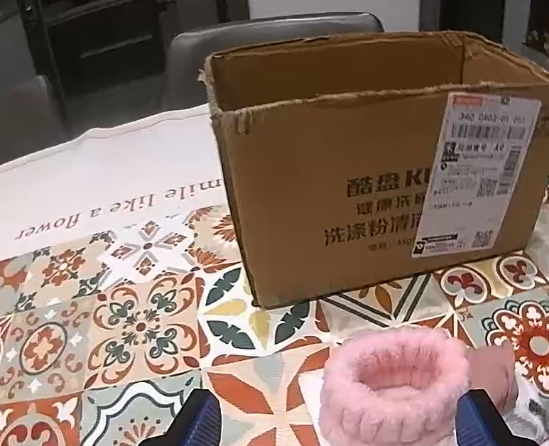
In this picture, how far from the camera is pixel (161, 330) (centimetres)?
Pixel (161, 330) sits about 30.8 cm away.
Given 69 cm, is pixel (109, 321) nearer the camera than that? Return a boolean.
True
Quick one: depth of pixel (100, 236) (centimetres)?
42.0 cm, roughly.
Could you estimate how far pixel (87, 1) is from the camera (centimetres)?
Close to 301.9 cm.
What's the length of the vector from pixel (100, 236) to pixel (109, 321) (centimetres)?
About 12.4 cm.
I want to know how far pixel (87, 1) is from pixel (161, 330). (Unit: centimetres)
Best guess: 363.2 cm.
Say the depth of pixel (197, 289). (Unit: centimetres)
Close to 33.9 cm.
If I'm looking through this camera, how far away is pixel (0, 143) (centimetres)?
It's 66.1 cm away.
